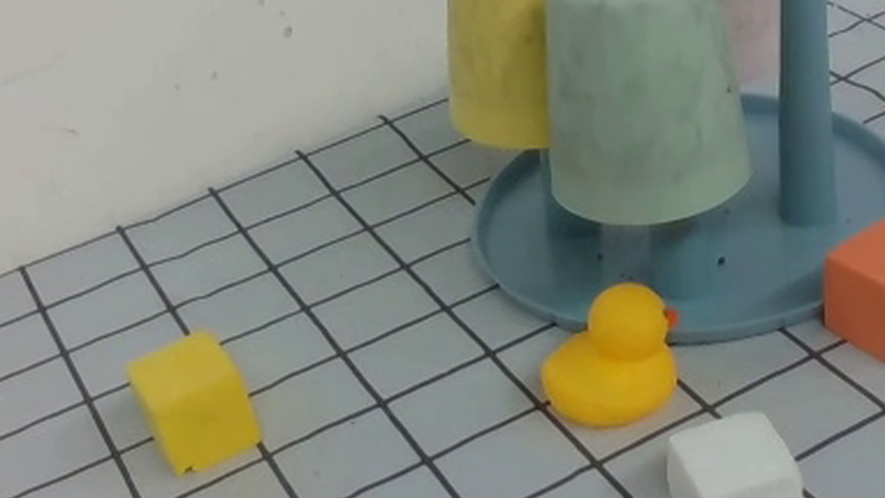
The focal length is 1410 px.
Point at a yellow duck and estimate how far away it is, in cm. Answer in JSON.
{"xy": [610, 376], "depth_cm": 50.1}
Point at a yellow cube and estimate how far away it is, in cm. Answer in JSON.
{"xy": [188, 383], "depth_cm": 51.3}
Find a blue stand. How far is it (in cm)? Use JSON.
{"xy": [740, 267], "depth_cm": 57.6}
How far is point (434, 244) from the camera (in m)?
0.63
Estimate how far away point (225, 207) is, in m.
0.69
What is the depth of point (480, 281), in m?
0.60
